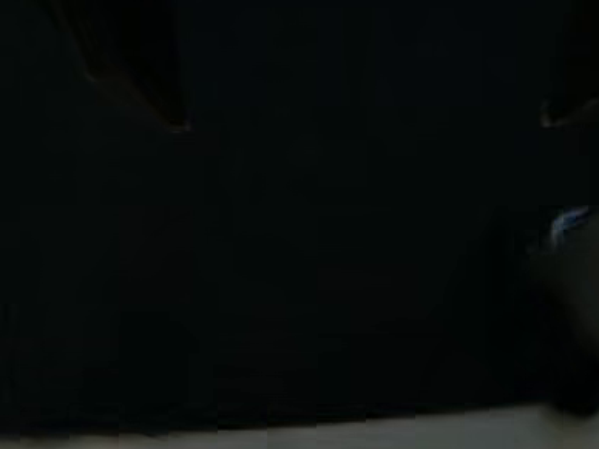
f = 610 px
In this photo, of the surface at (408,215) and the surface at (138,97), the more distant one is the surface at (408,215).
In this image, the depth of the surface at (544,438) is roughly 48.7 centimeters.
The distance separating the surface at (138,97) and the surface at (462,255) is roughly 44.0 centimeters.
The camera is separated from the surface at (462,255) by 50.0 centimeters.
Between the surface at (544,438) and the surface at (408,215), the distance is 20.8 centimeters.
